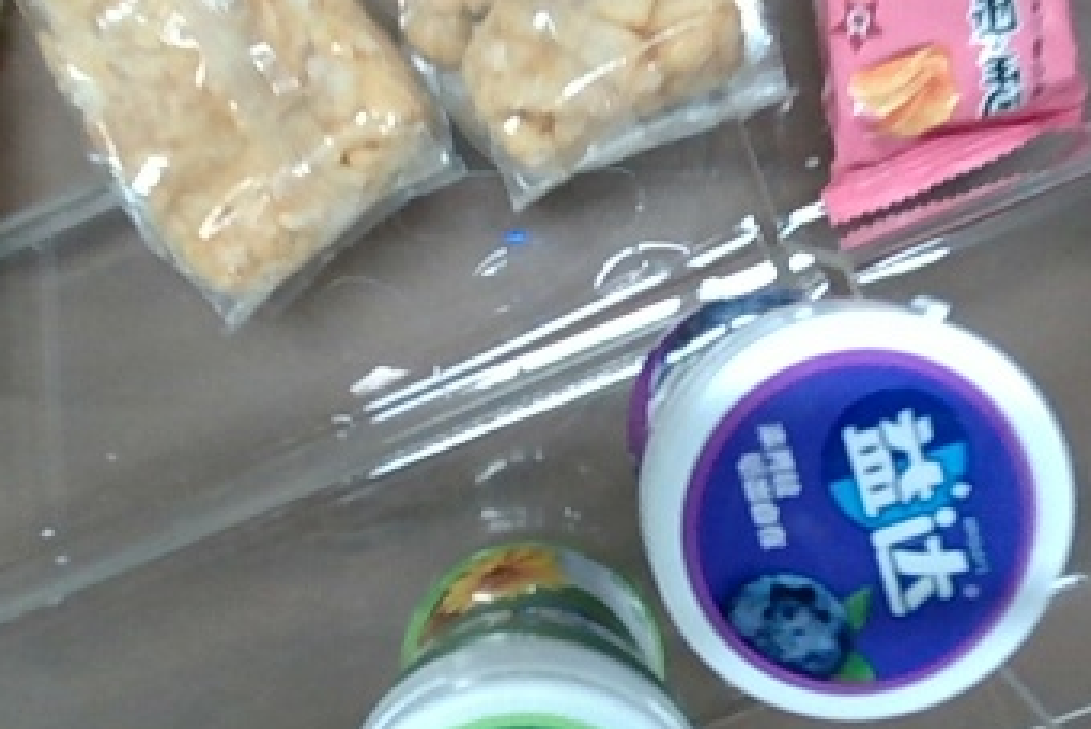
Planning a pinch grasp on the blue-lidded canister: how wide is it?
5.5 cm.
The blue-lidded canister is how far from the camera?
15.6 cm.
